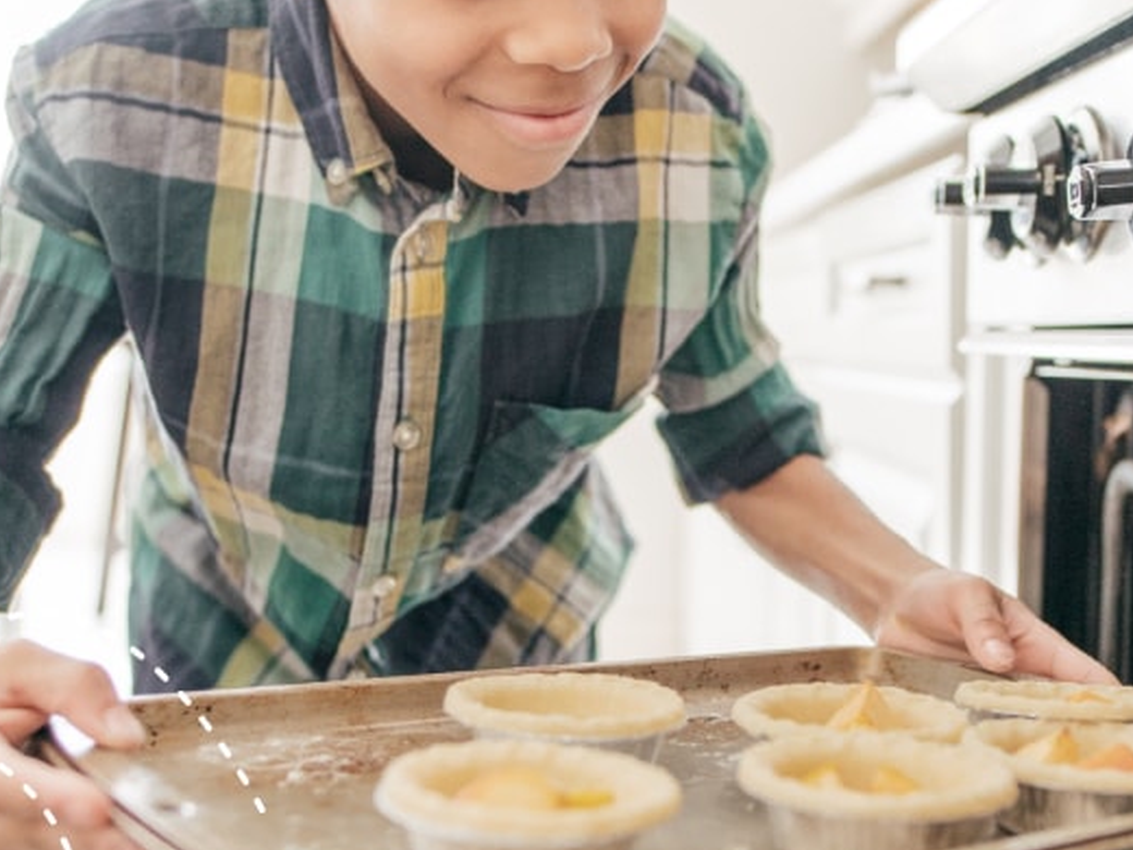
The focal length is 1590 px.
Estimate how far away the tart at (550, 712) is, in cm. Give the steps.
Endpoints: (444, 695), (686, 722)
True size ~ 11.4 cm
Apparent size = sqrt((686 - 444)**2 + (722 - 695)**2) = 244 px
Distance = focal length * true size / apparent size = 1590 * 11.4 / 244 = 74.3 cm
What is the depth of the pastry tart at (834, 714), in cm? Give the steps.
Endpoints: (731, 710), (967, 717)
True size ~ 10.8 cm
Apparent size = sqrt((967 - 731)**2 + (717 - 710)**2) = 236 px
Distance = focal length * true size / apparent size = 1590 * 10.8 / 236 = 72.8 cm
